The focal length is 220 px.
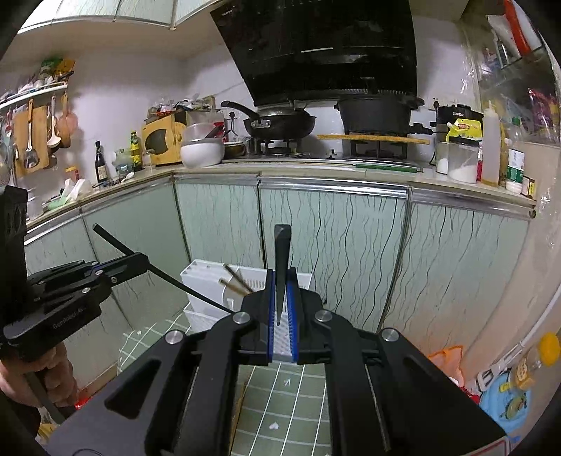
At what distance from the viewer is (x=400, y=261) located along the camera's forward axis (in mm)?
524

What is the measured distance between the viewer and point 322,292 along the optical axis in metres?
0.71

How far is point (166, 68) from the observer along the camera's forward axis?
3.729 ft

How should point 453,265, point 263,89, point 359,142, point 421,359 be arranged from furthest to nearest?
1. point 263,89
2. point 359,142
3. point 453,265
4. point 421,359

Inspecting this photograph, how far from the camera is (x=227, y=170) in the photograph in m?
0.71

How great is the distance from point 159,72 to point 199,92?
373mm

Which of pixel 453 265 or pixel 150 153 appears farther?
pixel 150 153

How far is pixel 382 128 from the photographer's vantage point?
0.62m

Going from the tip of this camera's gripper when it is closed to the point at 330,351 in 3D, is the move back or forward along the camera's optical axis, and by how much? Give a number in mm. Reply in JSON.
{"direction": "back", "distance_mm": 67}

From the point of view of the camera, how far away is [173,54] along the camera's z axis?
44.28 inches

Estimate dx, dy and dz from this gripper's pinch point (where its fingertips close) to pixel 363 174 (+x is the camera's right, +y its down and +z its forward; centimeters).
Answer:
(21.7, -16.5, 38.6)

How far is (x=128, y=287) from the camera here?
0.71 metres

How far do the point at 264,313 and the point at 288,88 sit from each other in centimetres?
117.7

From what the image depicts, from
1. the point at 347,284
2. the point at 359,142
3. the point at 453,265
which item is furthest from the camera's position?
the point at 359,142

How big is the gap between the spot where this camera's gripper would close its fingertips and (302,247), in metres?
0.56

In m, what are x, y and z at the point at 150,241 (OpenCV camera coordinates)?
(-0.548, 0.073, 0.807)

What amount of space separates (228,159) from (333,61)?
67.3 cm

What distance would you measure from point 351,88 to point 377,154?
41.1 cm

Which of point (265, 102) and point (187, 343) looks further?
point (265, 102)

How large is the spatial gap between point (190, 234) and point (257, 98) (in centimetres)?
83.6

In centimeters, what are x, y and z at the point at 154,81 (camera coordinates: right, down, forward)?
(-88.0, -100.9, 108.9)

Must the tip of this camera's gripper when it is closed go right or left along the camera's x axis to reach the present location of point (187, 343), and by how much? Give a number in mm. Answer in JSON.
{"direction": "left", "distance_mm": 33}

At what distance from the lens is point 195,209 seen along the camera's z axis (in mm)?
860

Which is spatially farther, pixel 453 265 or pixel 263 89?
pixel 263 89

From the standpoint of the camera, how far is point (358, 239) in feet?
1.90

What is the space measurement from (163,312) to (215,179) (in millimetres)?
696

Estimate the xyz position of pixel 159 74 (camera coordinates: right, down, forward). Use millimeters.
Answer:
(-864, -1090, 1103)
